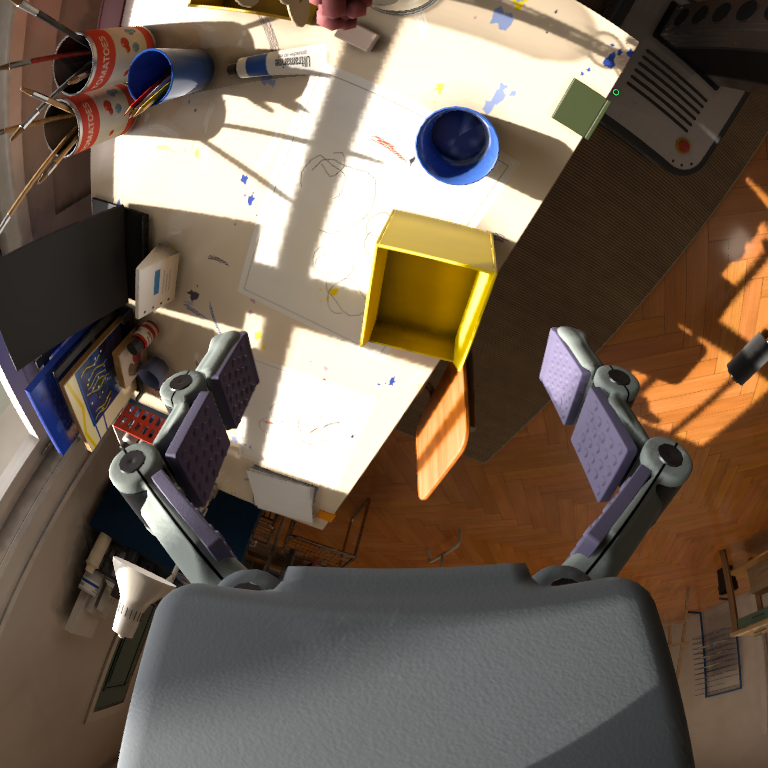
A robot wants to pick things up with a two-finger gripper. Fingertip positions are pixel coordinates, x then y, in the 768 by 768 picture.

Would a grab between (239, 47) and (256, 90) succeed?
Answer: Yes

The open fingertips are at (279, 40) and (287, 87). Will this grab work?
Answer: Yes

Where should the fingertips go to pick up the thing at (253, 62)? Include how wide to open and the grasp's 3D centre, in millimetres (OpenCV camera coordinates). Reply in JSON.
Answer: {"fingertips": [[273, 45], [275, 82]], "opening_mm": 54, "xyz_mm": [-143, -418, 386]}

